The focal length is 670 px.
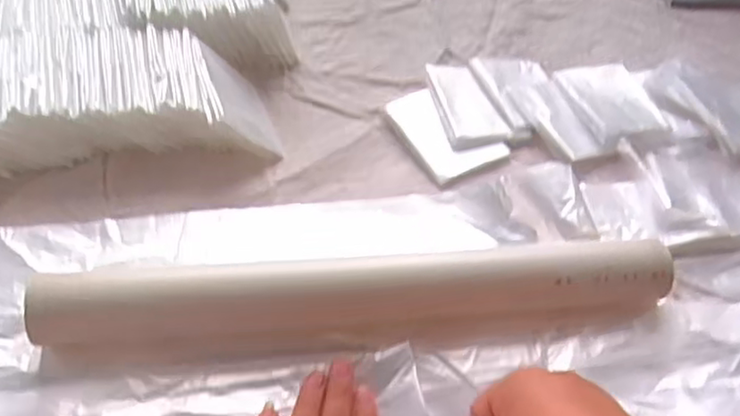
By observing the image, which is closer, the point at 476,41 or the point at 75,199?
the point at 75,199

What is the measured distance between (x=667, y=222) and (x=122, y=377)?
0.36 meters

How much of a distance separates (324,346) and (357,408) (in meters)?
0.05

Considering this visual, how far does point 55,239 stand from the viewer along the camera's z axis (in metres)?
0.41

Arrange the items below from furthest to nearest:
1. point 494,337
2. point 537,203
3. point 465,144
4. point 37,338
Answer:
point 465,144, point 537,203, point 494,337, point 37,338

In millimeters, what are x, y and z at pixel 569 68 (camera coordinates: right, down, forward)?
(168, -117, 562)

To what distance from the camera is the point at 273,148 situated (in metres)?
0.48

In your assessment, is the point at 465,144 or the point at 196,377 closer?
the point at 196,377

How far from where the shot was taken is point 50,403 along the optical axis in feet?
1.13

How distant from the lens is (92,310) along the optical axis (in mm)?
353

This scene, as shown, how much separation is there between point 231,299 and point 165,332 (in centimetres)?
4.0

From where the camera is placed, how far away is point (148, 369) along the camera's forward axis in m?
0.36

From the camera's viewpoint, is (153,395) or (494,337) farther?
(494,337)

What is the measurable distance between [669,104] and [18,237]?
0.48 metres

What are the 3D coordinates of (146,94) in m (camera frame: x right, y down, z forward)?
(-0.150, -0.076, 0.448)

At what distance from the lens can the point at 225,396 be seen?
357 mm

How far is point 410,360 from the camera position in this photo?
37.3 cm

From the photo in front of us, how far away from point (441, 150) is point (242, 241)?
0.17 metres

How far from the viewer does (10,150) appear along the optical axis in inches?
16.99

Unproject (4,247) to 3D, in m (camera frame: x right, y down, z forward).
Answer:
(-0.219, 0.024, 0.402)

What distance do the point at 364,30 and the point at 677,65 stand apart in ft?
0.89

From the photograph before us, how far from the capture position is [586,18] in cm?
63.4

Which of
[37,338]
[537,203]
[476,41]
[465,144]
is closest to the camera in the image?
[37,338]
